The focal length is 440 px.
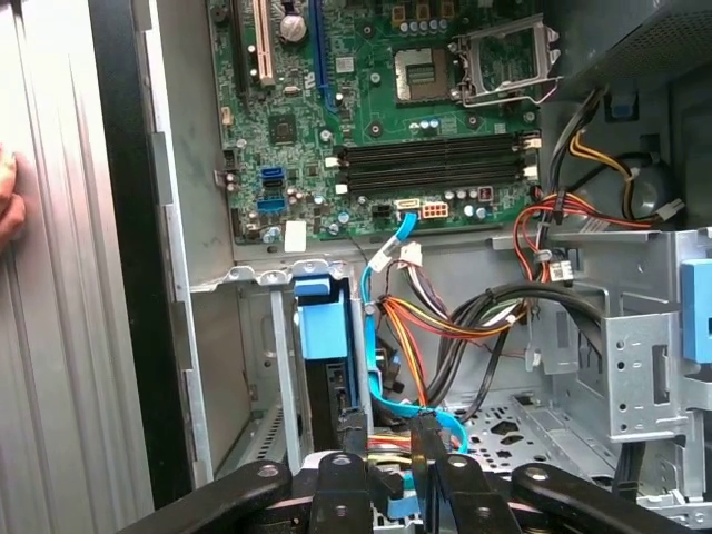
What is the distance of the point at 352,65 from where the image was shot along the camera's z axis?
34.2 centimetres

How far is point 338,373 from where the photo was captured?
219 mm

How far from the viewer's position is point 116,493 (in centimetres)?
39.1

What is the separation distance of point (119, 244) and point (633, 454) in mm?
273

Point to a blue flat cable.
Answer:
(373, 385)

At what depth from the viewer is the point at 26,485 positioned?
39.1cm

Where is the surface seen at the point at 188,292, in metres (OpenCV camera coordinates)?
(-0.078, 0.009, 0.203)

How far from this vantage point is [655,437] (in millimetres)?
209

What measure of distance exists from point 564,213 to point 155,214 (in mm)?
267

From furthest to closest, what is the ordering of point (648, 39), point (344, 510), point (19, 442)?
point (19, 442)
point (648, 39)
point (344, 510)

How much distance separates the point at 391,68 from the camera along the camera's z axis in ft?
1.120

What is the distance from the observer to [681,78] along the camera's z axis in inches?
13.07

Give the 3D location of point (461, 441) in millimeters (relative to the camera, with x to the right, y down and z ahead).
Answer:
(56, 90, 235)

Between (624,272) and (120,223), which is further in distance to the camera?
(624,272)

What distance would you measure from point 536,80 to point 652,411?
23.2 centimetres

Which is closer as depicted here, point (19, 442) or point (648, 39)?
point (648, 39)

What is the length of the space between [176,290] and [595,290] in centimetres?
24.6

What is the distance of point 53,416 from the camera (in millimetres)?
386
